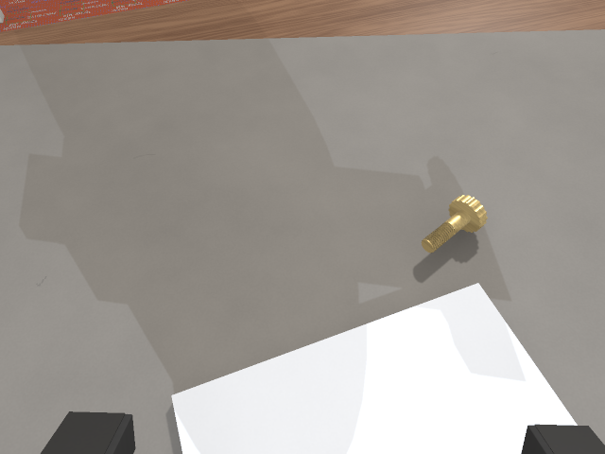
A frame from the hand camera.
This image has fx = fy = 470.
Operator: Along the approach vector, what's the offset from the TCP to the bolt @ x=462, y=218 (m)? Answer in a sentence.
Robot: Along where the gripper points, the separation between its tips and the bolt @ x=462, y=218 is 0.070 m.
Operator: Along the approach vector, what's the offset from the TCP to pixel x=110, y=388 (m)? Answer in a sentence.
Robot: Along where the gripper points, the separation between its tips and pixel x=110, y=388 is 0.031 m.
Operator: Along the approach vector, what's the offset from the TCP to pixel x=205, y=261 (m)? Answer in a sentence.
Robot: Along where the gripper points, the separation between its tips and pixel x=205, y=261 is 0.070 m.
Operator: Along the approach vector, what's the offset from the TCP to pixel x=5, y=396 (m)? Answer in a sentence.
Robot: Along where the gripper points, the separation between its tips and pixel x=5, y=396 is 0.030 m.
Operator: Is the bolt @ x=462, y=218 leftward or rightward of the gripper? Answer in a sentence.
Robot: Relative to the end effector, the bolt @ x=462, y=218 falls on the right.
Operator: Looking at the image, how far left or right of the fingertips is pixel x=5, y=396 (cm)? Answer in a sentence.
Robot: The side offset from the fingertips to pixel x=5, y=396 works out to 10.1 cm left.
